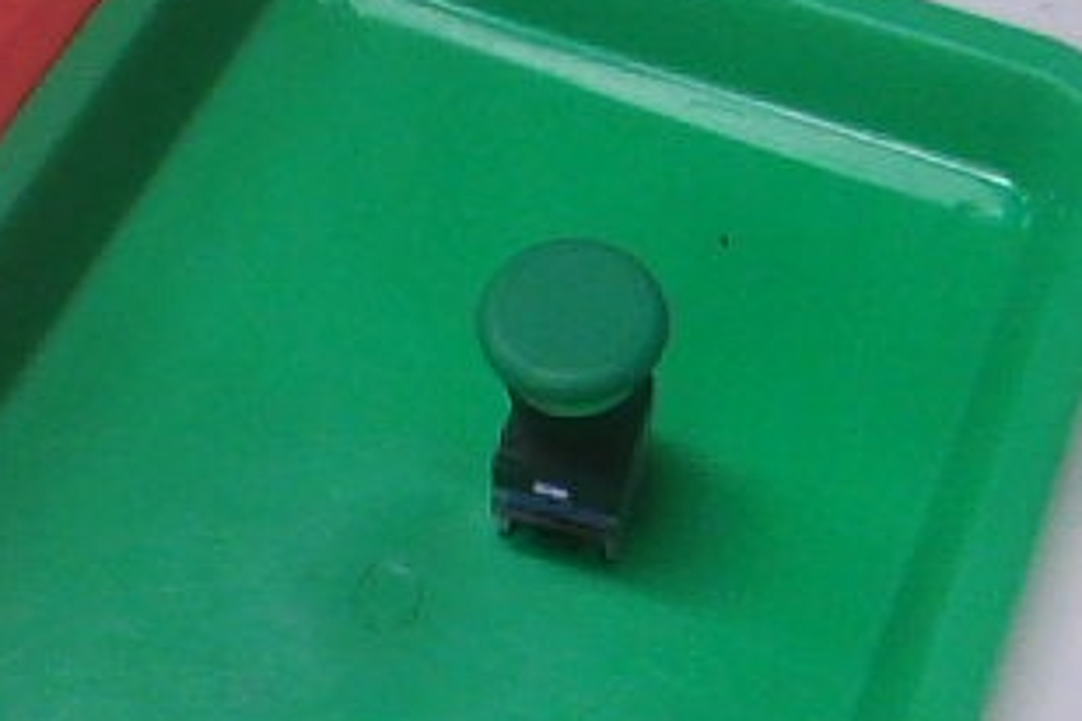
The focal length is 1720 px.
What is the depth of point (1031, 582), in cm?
39.4
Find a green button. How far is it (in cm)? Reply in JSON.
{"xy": [572, 323], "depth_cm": 33.5}
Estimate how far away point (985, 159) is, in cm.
44.6
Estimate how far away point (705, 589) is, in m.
0.39
